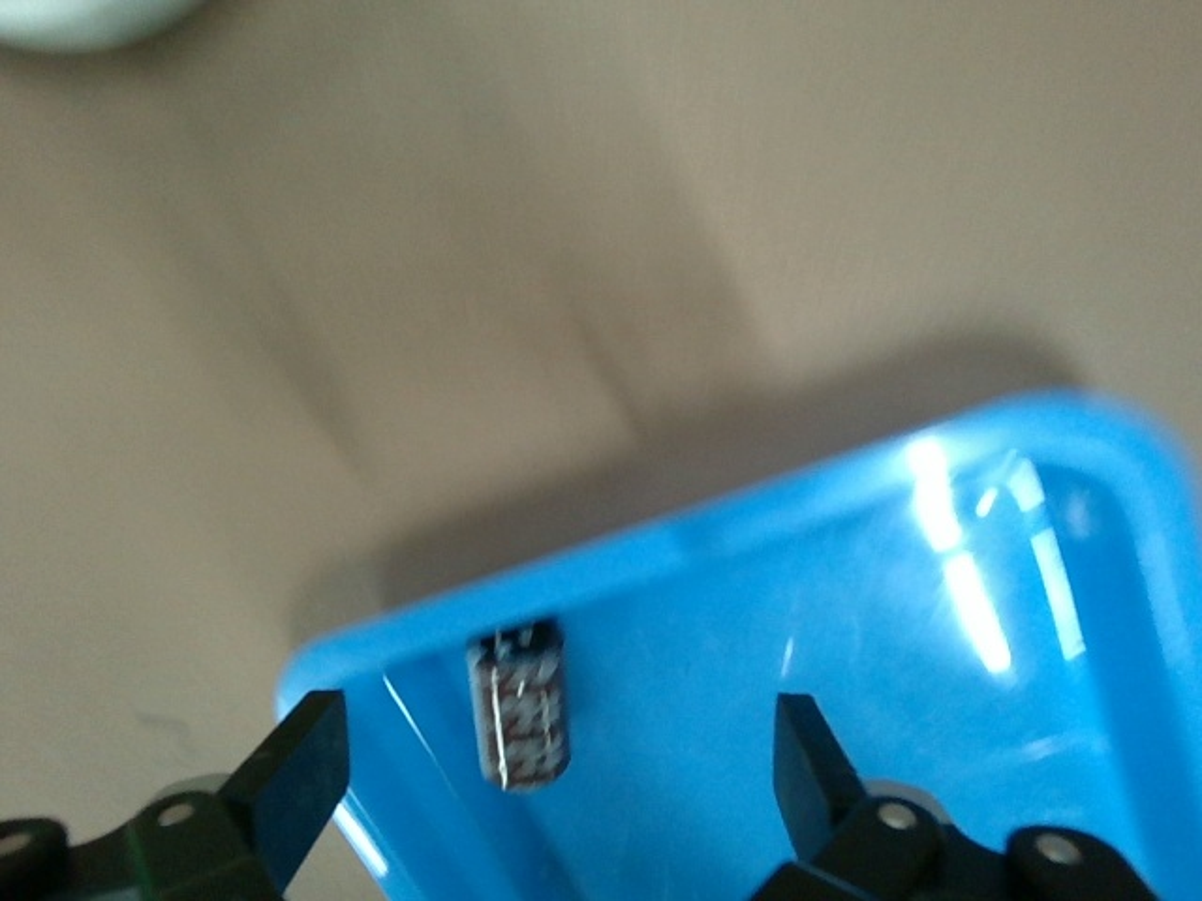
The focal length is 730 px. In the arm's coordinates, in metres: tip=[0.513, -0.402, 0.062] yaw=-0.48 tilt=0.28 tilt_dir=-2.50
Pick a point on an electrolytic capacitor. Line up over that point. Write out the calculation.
Electrolytic capacitor: pixel (515, 665)
Spot straight below the gripper: (598, 589)
Gap right in the image ≈ -0.023 m
Gap up in the image ≈ -0.015 m
Image right, in the arm's axes = (cos(yaw), sin(yaw)) = (cos(-0.48), sin(-0.48)) = (0.887, -0.462)
Image up, in the arm's axes = (-sin(yaw), cos(yaw)) = (0.462, 0.887)
Move = gap right · image right + gap up · image up = -0.023 · (0.887, -0.462) + (-0.015) · (0.462, 0.887) = (-0.027, -0.003) m
Goal = tip + move = (0.513, -0.402) + (-0.027, -0.003) = (0.486, -0.405) m
Length of the move = √((-0.027)² + (-0.003)²) = 0.027 m
Lined up before moving (within 0.02 m)? 0.027 ≥ 0.02, so no
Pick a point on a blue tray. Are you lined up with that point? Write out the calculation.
Blue tray: pixel (979, 586)
Spot straight below the gripper: (598, 589)
Gap right in the image ≈ 0.111 m
Gap up in the image ≈ 0.007 m
Image right, in the arm's axes = (cos(yaw), sin(yaw)) = (cos(-0.48), sin(-0.48)) = (0.887, -0.462)
Image up, in the arm's axes = (-sin(yaw), cos(yaw)) = (0.462, 0.887)
Move = gap right · image right + gap up · image up = 0.111 · (0.887, -0.462) + 0.007 · (0.462, 0.887) = (0.102, -0.045) m
Goal = tip + move = (0.513, -0.402) + (0.102, -0.045) = (0.615, -0.447) m
Length of the move = √(0.102² + (-0.045)²) = 0.111 m
Lined up (within 0.02 m)? 0.111 ≥ 0.02, so no
